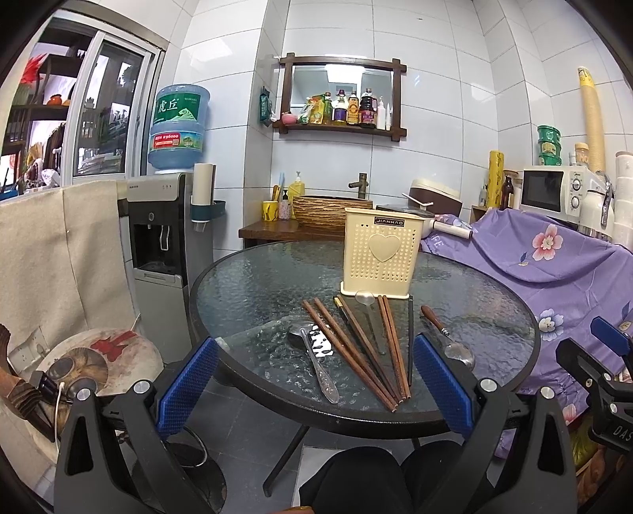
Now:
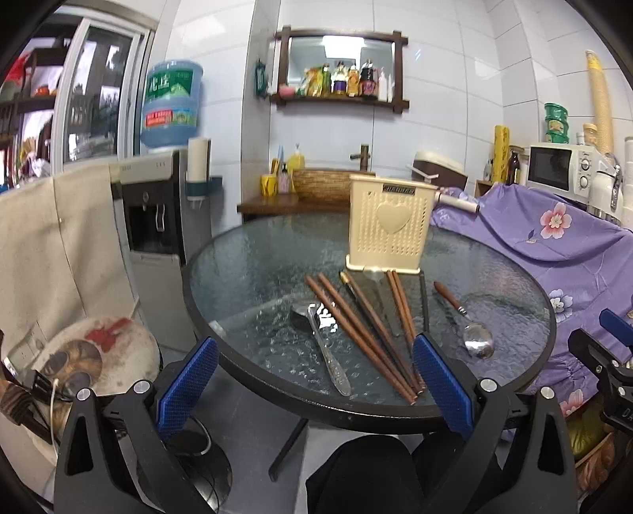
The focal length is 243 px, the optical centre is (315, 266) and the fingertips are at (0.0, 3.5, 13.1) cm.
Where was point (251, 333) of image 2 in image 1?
[252, 348]
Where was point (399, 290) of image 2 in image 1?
[388, 313]
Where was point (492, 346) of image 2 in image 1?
[472, 363]
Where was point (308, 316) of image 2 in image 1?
[303, 336]
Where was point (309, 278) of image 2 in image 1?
[305, 302]
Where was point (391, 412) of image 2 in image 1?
[375, 417]
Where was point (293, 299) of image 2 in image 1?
[291, 321]
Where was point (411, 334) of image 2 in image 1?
[396, 352]
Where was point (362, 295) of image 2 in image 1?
[353, 318]
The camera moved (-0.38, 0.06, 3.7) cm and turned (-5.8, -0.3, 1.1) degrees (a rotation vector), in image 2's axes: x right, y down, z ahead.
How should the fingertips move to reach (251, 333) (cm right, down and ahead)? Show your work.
In image 1: (252, 348)
Lens distortion: too large to triangulate
Depth by eye ≈ 25.9 cm
Right of the camera ≈ -7.2 cm
Down from the camera ≈ 7.5 cm
From the fingertips = (right, down, depth) − fingertips = (-7.2, 7.5, 25.9) − (0.0, 3.5, 13.1) = (-7.2, 4.0, 12.8) cm
Is that point where the fingertips would close? no
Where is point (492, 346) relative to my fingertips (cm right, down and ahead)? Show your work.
In image 1: (472, 363)
Lens distortion: too large to triangulate
Depth by eye ≈ 22.1 cm
Right of the camera ≈ 21.0 cm
Down from the camera ≈ 9.6 cm
From the fingertips = (right, down, depth) − fingertips = (21.0, 9.6, 22.1) − (0.0, 3.5, 13.1) = (21.0, 6.1, 9.0) cm
Is that point where the fingertips would close? no
